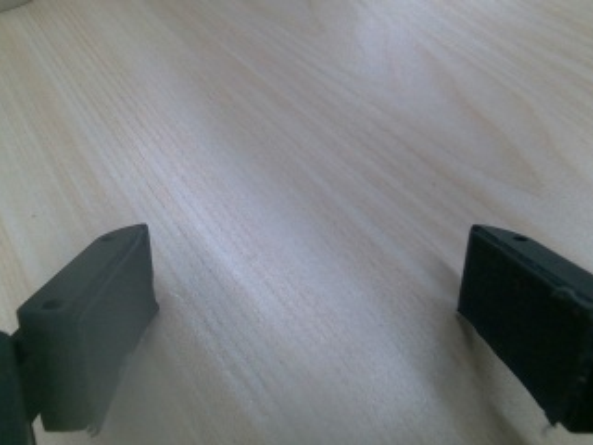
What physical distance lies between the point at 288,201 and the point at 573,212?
85 mm

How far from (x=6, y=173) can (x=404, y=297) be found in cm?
12.6

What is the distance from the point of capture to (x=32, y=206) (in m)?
0.116

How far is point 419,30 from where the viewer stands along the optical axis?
0.526ft

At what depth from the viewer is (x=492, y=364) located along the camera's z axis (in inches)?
4.04

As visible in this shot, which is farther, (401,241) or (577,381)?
(401,241)

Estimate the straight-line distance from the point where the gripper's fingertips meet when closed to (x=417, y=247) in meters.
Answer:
0.033

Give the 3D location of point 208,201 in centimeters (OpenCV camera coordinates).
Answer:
(-2.7, -0.6, 12.0)

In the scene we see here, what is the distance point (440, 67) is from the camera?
0.151m

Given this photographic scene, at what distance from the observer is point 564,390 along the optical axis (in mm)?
67

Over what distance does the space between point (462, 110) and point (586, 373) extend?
100 mm

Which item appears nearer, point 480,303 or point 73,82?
point 480,303

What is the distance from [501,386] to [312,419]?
0.047 meters

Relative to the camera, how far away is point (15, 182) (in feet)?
0.391

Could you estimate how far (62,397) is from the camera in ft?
0.199

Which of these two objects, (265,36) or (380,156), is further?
(265,36)

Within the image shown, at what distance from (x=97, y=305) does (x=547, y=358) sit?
7.5cm

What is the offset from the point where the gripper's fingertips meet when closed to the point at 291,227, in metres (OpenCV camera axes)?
(-0.003, -0.007, 0.005)

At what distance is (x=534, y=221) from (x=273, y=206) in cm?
7.7

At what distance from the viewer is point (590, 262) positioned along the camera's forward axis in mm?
117

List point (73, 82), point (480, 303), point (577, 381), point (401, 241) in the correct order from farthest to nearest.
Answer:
1. point (73, 82)
2. point (401, 241)
3. point (480, 303)
4. point (577, 381)

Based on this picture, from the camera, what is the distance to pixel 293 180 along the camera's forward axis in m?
0.125

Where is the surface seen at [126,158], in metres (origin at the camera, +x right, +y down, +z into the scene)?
(-0.054, -0.021, 0.125)

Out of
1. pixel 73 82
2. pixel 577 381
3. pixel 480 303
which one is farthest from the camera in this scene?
pixel 73 82

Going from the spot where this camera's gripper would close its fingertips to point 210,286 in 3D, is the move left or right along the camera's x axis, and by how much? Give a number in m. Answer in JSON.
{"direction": "left", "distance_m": 0.025}

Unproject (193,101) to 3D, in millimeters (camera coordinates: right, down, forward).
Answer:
(-36, -42, 138)

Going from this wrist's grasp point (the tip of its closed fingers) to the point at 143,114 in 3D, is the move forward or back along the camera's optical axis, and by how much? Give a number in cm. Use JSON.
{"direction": "forward", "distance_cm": 2.2}
